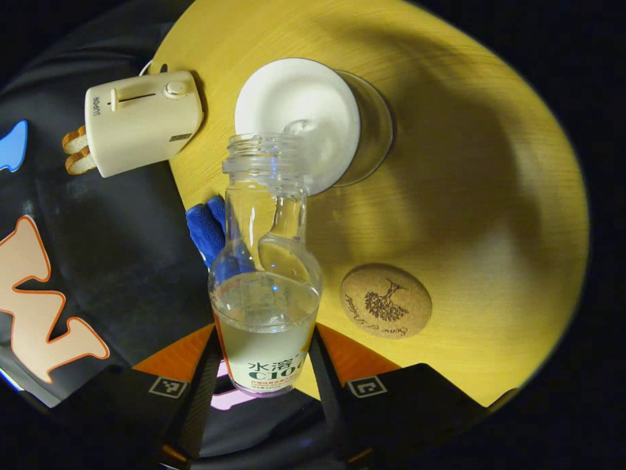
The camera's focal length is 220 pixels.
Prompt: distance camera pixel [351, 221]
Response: 169 mm

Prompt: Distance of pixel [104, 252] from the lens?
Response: 276 mm

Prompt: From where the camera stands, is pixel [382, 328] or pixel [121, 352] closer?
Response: Pixel [382, 328]

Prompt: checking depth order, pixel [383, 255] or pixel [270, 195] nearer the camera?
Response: Pixel [270, 195]

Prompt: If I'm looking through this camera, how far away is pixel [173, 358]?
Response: 75 mm

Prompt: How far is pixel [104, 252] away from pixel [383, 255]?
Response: 471 mm

